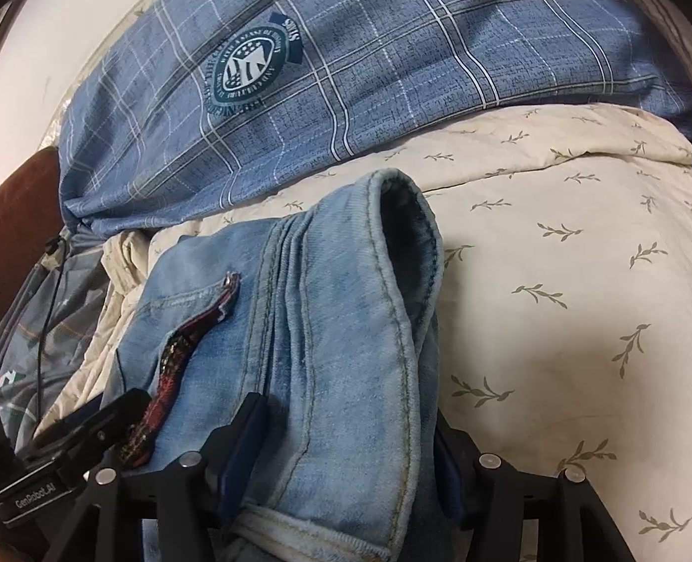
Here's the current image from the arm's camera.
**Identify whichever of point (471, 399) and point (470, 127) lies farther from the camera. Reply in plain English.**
Of point (471, 399) and point (470, 127), the one with the larger depth is point (470, 127).

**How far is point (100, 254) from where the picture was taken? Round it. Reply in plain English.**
In this image, the depth of point (100, 254) is roughly 17 inches.

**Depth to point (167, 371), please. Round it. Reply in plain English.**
The depth of point (167, 371) is 5 inches.

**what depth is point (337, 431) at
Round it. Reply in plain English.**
Seen from the camera, point (337, 431) lies at a depth of 3 inches.

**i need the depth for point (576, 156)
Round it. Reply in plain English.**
The estimated depth of point (576, 156) from the camera is 7 inches.

